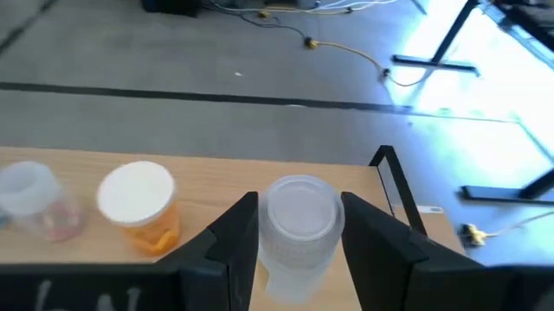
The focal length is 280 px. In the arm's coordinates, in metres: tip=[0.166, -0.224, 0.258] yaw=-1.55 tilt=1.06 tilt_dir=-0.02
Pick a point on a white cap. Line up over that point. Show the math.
White cap: at (137, 187)
Going straight down, the gripper lands at: (303, 200)
Gap right in the picture ~ -0.094 m
Gap up in the picture ~ 0.040 m
Picture right, in the arm's axes = (cos(yaw), sin(yaw)) = (cos(-1.55), sin(-1.55)) = (0.021, -1.000)
Picture up, in the arm's axes = (-sin(yaw), cos(yaw)) = (1.000, 0.021)
Move = gap right * picture right + gap up * picture up = -0.094 * (0.021, -1.000) + 0.040 * (1.000, 0.021) = (0.038, 0.095) m
New position = tip + move = (0.166, -0.224) + (0.038, 0.095) = (0.204, -0.129) m
Length of the move = sqrt(0.038**2 + 0.095**2) = 0.102 m
Lined up before the move (within 0.02 m)? 0.102 >= 0.02, so no
